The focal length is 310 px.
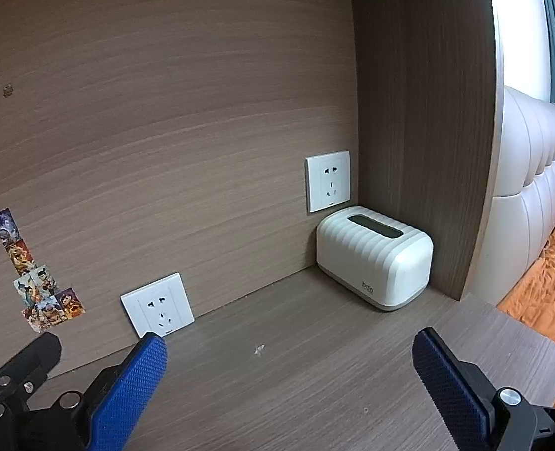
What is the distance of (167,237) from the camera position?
36.0 cm

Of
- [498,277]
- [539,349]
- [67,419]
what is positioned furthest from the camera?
[498,277]

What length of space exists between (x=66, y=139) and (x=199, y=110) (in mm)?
154

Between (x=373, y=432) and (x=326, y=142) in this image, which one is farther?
(x=326, y=142)

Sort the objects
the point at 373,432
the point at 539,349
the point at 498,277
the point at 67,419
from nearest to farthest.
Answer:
the point at 67,419
the point at 373,432
the point at 539,349
the point at 498,277

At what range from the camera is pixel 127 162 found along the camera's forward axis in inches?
11.94

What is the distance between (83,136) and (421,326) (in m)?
0.469

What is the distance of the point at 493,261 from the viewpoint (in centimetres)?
54.5

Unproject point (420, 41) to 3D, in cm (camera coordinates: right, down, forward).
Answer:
(18.3, -24.9, 31.8)

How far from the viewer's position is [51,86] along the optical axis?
225 millimetres

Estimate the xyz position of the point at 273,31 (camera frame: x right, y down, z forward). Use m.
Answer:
(-0.008, -0.251, 0.337)

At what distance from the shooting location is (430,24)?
0.965 ft

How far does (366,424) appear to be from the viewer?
0.249 m

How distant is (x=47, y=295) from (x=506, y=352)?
585 mm

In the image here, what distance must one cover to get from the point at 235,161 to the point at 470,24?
0.346 m

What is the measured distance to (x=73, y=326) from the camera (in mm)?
317

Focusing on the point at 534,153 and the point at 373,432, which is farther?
the point at 534,153

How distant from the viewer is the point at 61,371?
1.042 ft

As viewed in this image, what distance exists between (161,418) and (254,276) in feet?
0.812

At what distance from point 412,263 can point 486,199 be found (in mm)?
132

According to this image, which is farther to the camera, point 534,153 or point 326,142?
point 534,153

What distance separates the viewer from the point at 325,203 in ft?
1.554

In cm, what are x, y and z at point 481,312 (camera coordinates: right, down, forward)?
(29.8, 12.2, 36.1)
